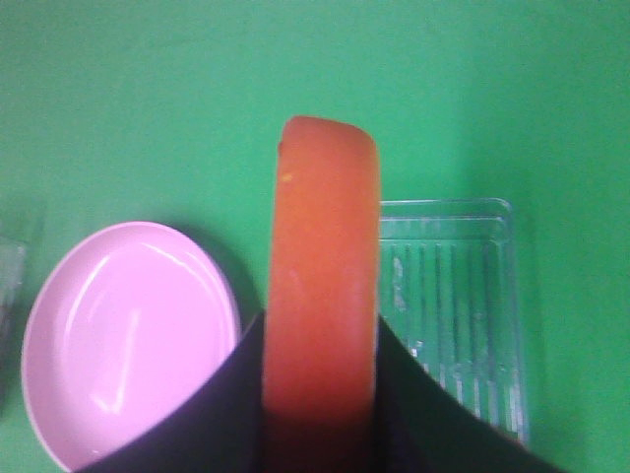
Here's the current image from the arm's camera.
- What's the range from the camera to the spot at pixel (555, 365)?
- The depth is 32.5 cm.
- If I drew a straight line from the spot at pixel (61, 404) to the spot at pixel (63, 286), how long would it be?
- My estimate is 10.1 cm.
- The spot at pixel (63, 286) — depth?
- It's about 44.6 cm away.
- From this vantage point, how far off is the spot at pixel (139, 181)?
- Close to 47.4 cm.
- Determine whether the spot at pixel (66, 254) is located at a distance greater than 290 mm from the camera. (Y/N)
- Y.
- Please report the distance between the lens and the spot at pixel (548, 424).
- Close to 31.8 cm.
